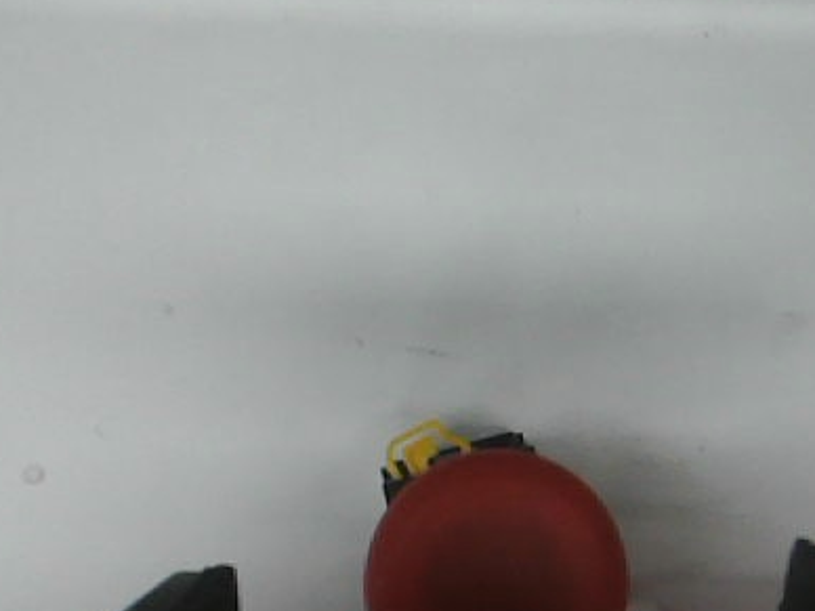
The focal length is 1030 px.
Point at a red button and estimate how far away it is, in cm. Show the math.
Position in the image: (498, 565)
Edge pixels: (366, 583), (627, 583)
Span in the image = 627 − 366 = 261 px
Actual span ≈ 3.8 cm
Distance = focal length × actual span / span in the image = 1030 × 3.8 / 261 = 15.0 cm
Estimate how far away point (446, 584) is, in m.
0.15
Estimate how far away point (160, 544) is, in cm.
21.9
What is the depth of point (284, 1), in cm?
22.5
